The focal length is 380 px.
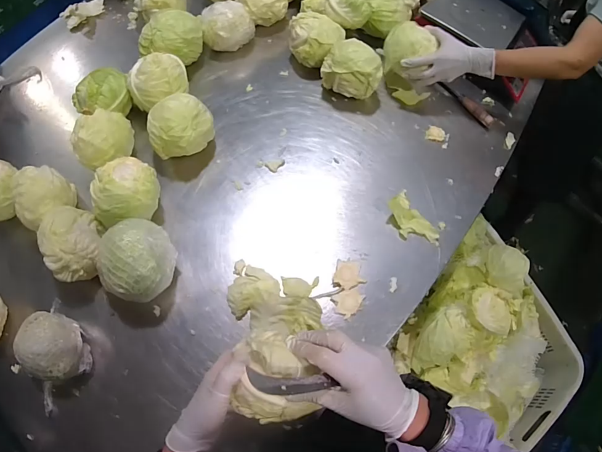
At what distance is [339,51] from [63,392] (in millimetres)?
814

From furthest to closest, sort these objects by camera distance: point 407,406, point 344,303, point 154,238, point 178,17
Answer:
point 178,17
point 344,303
point 154,238
point 407,406

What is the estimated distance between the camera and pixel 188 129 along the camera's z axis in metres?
0.616

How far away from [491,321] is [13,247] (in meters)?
1.043

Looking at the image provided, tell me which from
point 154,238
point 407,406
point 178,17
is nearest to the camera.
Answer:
point 407,406

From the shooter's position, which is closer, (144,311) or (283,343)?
(283,343)

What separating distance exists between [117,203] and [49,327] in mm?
229

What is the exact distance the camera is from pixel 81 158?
608 mm

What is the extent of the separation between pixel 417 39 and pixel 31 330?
85.4 centimetres

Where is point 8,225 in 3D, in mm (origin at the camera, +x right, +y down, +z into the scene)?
(-627, 4, 640)

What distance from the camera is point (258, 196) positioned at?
2.226ft

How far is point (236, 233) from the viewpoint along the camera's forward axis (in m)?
0.647

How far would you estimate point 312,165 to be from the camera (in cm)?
71.0

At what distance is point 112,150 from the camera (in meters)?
0.612

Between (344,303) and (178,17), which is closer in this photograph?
(344,303)

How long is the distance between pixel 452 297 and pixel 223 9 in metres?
0.830

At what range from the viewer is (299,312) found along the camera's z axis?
570 mm

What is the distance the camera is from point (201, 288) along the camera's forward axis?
613 mm

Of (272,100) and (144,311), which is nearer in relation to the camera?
(144,311)

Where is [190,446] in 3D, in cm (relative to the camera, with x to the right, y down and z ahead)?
(-11.1, 23.9, 34.5)

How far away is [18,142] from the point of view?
773 mm

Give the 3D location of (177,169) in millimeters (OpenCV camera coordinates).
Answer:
(-237, -109, 700)

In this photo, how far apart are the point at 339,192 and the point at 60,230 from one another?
0.488m
